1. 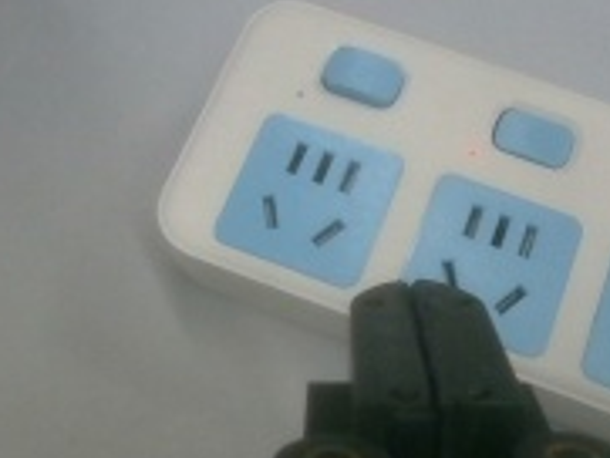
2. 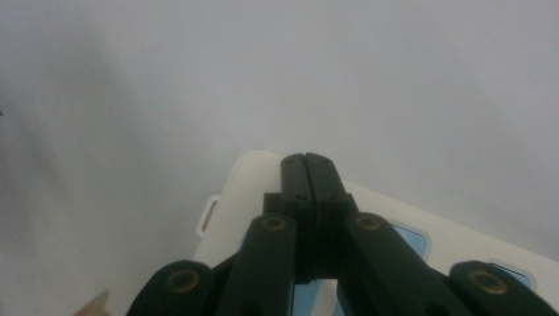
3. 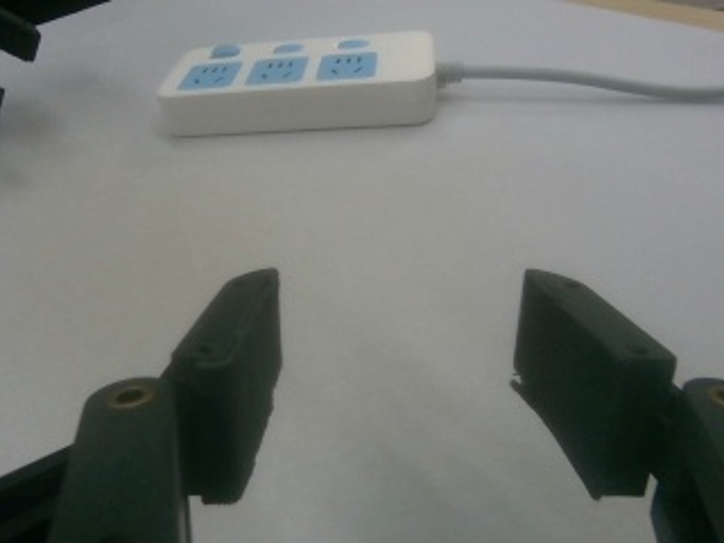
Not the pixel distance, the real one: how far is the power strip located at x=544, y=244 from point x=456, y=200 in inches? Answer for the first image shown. I'd say 0.9 in.
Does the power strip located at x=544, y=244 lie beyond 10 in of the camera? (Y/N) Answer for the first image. N
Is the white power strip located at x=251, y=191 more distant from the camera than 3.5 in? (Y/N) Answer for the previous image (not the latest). Y
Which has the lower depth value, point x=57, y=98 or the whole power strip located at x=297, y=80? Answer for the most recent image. The whole power strip located at x=297, y=80 is nearer the lens.
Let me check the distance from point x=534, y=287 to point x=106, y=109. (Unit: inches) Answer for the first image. Somewhere around 4.9 in.
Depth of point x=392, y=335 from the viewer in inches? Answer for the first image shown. 3.8 in, roughly.
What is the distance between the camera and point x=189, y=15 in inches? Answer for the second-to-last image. Estimated at 6.4 in.
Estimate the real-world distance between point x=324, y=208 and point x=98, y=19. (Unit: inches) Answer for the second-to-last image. That's roughly 6.7 in.
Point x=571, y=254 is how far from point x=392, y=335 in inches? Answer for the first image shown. Approximately 3.1 in.
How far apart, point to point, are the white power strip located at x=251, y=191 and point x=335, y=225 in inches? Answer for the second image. My estimate is 1.8 in.
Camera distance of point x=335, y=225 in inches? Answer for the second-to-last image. 3.1 in from the camera.
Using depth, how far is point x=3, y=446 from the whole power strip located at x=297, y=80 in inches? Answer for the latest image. Around 8.7 in.
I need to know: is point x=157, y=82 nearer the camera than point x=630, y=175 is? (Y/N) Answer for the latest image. N
